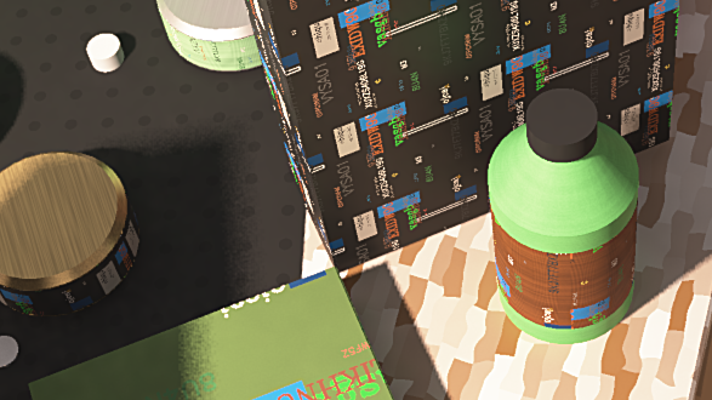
Prompt: Estimate how far from the lens the can @ (x=52, y=233) is. Round it.
Response: 0.78 meters

Prompt: depth check: the coin @ (x=1, y=352) vs the bottle @ (x=564, y=221), which is farther
Response: The coin

Prompt: I need to know which of the spot at (x=113, y=95) and the spot at (x=282, y=315) is farther from the camera.
Response: The spot at (x=113, y=95)

Prompt: Between the spot at (x=50, y=210) and the spot at (x=408, y=52), which is further from where the shot was taken?
Response: The spot at (x=50, y=210)

Prompt: Has the spot at (x=625, y=252) got more than 2 meters of space between it and the camera?
Response: No

Prompt: Quick sanity check: the spot at (x=673, y=20) more than 0.3 meters out from the camera?
Response: Yes

Prompt: If I'm looking through this camera, how far away is the spot at (x=92, y=272)? Round it.
Response: 0.77 meters

